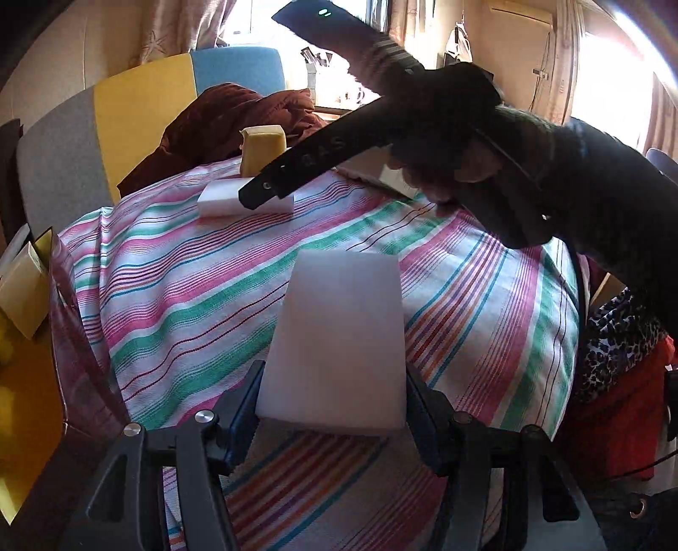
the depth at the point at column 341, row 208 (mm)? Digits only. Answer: 256
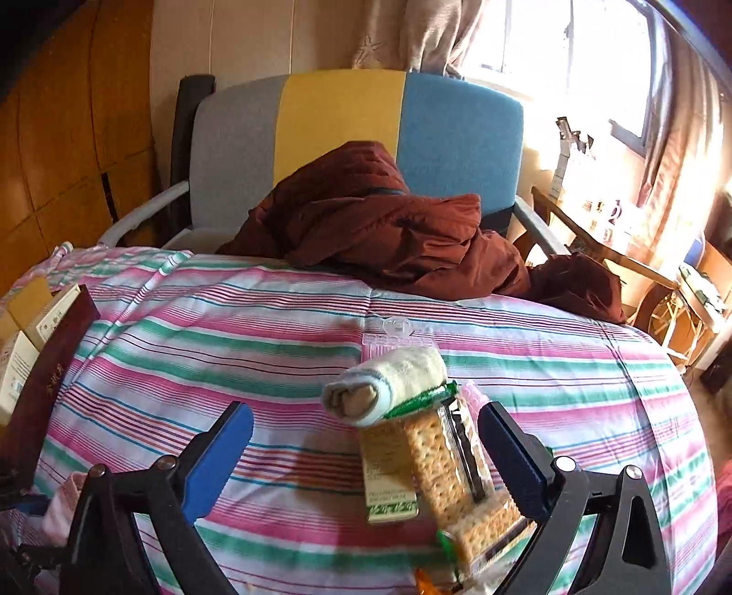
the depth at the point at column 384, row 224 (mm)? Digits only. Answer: 262
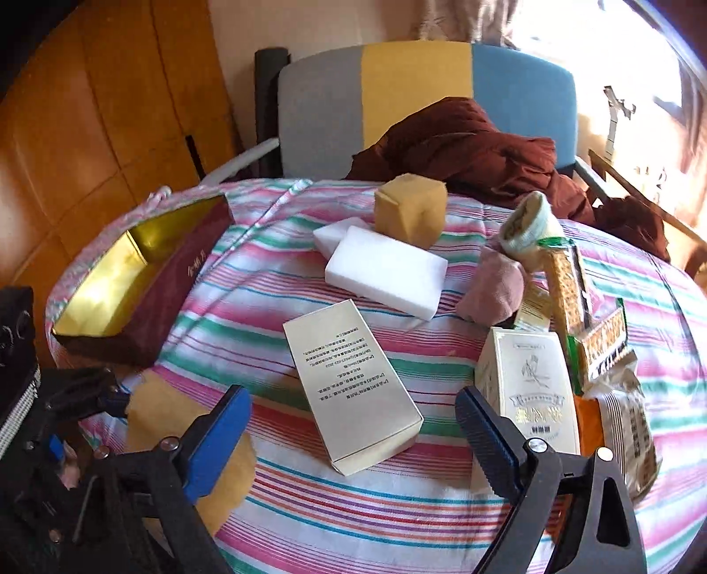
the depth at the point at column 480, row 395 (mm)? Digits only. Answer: 99
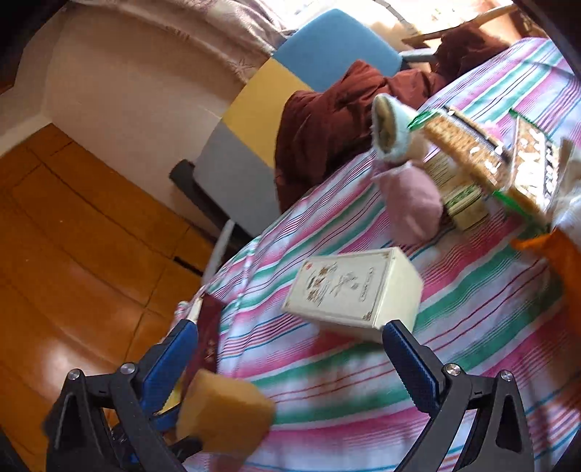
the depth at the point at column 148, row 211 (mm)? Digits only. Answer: 1340
